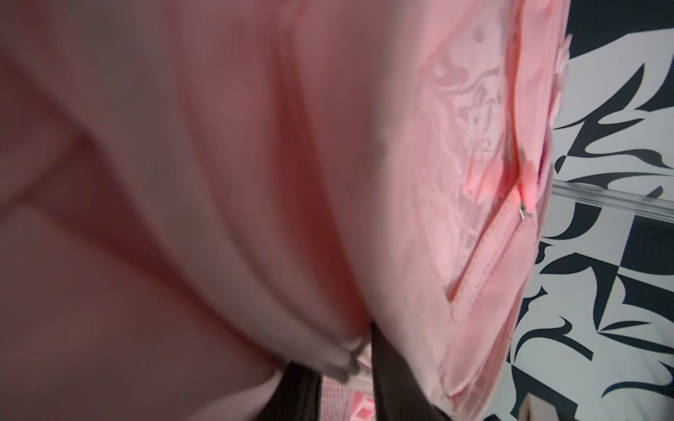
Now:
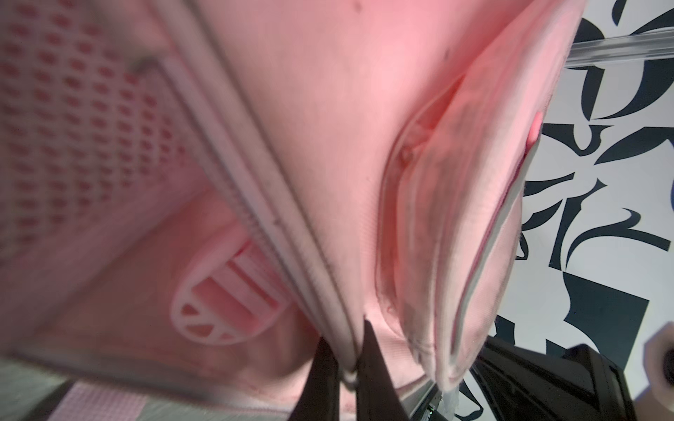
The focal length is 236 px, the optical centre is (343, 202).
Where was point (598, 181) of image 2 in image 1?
[542, 289]
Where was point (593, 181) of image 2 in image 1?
[538, 288]
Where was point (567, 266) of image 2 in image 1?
[514, 361]
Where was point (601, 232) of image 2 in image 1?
[543, 334]
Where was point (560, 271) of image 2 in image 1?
[510, 363]
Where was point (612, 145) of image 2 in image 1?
[553, 261]
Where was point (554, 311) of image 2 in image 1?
[503, 403]
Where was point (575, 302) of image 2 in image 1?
[520, 397]
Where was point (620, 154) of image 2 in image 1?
[558, 270]
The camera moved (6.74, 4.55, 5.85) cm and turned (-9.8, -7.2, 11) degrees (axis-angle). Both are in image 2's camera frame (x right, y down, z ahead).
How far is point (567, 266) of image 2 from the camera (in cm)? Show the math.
Same point in image 1: (514, 361)
Lens distortion: small, but non-square pixels can throw off triangulation
Depth ≈ 56.2 cm
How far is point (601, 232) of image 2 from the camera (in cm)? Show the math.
Same point in image 1: (543, 334)
Lens distortion: small, but non-square pixels can throw off triangulation
Depth ≈ 52.7 cm
